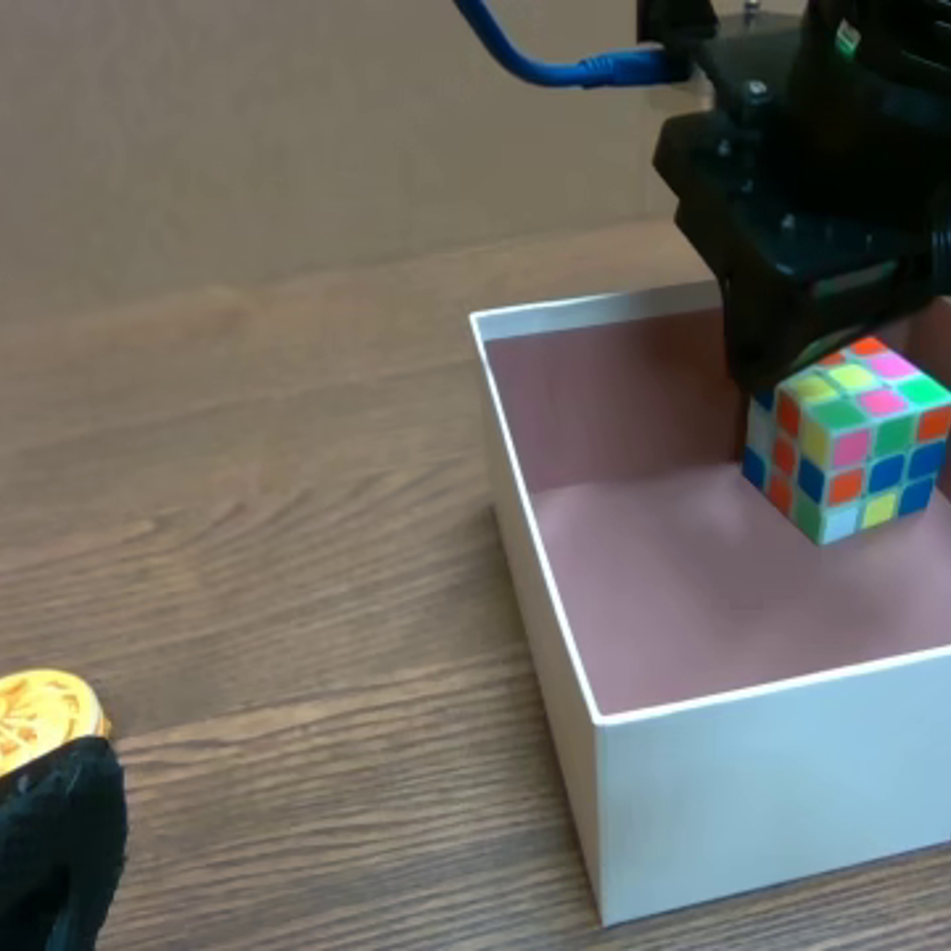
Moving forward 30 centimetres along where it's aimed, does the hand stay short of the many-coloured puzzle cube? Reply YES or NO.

NO

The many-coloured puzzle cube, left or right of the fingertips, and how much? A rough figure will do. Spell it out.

right eleven centimetres

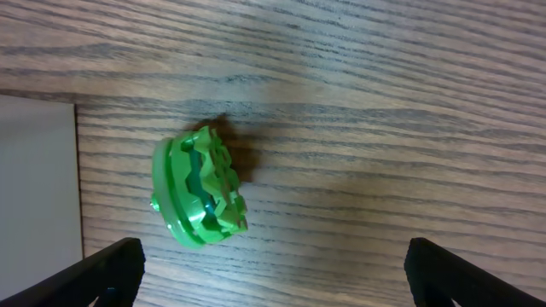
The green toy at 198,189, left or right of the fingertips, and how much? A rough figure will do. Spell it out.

left three centimetres

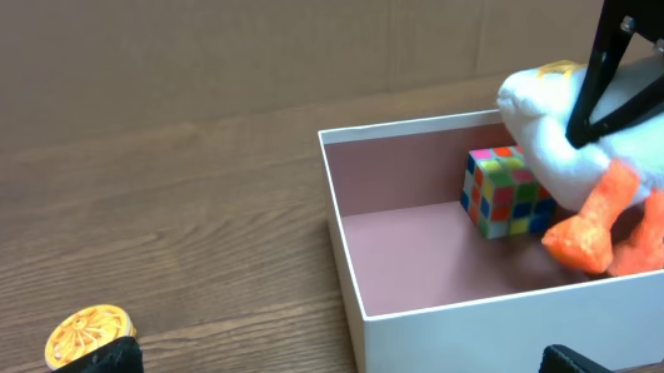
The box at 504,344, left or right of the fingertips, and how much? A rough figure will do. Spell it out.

right eight centimetres

